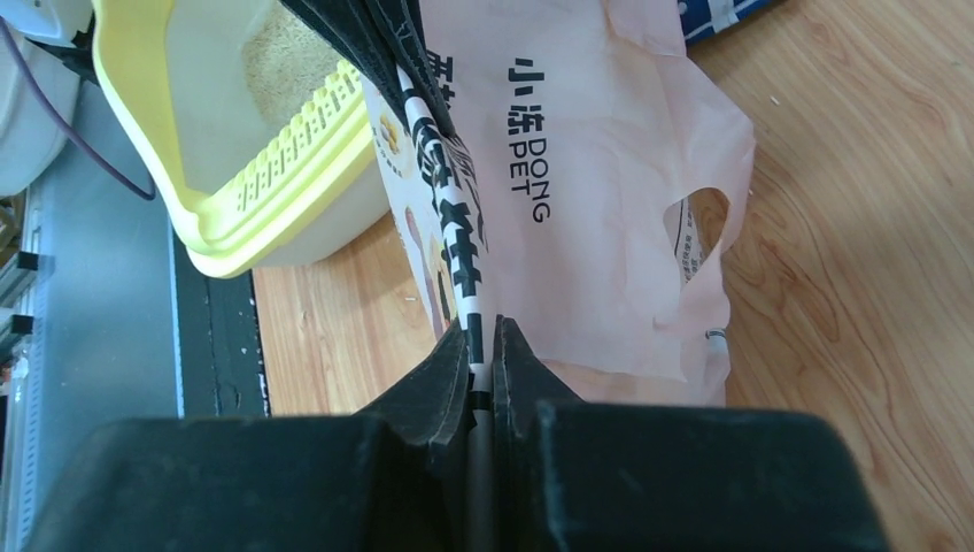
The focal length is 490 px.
1. From the jaws, how far left or right is the bag at (539, 201), in cm?
Right: 2.5 cm.
2. what's the forward distance to the bag at (539, 201) from the fingertips along the tool axis
Report lengths in cm.
Around 4.4 cm.
